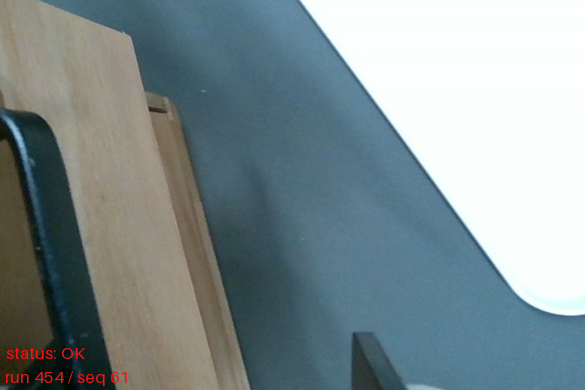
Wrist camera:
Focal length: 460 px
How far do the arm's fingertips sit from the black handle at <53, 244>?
6.4 cm
